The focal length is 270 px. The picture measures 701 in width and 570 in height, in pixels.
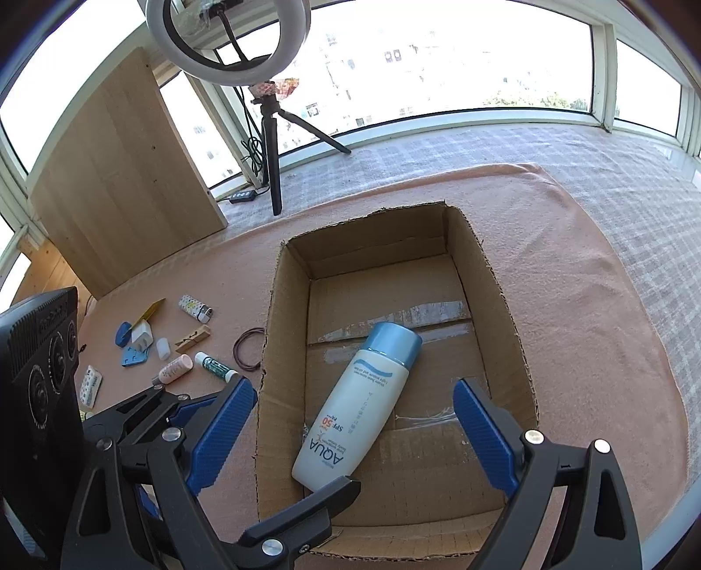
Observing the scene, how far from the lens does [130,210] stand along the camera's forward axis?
0.374 meters

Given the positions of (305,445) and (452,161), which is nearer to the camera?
(305,445)

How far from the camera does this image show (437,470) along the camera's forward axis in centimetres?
16.2

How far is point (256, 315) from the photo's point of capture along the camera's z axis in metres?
0.298

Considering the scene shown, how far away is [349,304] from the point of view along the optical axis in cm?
26.2

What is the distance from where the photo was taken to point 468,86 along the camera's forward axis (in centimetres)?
38.1

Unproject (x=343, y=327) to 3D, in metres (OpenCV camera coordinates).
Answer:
(-0.008, 0.022, 0.249)

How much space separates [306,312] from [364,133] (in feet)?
1.313

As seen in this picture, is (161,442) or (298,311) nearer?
(161,442)

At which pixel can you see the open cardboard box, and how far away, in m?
[499,301], 0.160 m

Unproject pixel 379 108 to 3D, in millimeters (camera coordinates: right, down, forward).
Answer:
(55, -387, 433)

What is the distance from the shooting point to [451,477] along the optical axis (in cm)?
15.6

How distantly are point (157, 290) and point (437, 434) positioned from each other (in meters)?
0.497

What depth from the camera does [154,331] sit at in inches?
13.66

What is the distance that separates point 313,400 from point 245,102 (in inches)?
19.80

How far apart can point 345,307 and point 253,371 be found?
0.115 meters

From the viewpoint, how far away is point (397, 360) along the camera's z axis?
19.1cm

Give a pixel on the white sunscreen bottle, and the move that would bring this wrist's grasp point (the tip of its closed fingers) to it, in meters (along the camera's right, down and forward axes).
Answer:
(351, 417), offset (-0.002, 0.041, 0.045)

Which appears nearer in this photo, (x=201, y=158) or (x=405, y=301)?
(x=405, y=301)
